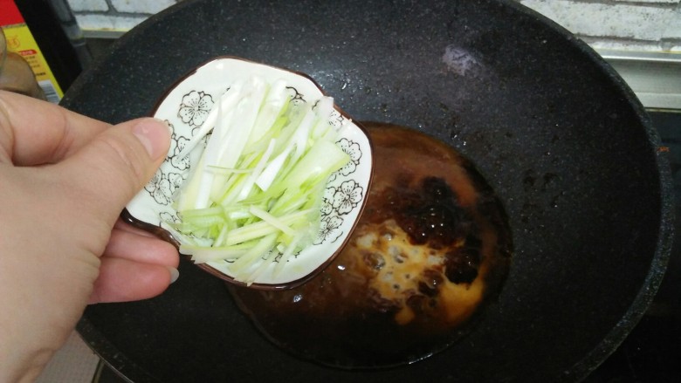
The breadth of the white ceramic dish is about 9 cm.
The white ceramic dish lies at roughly 31 cm from the camera.
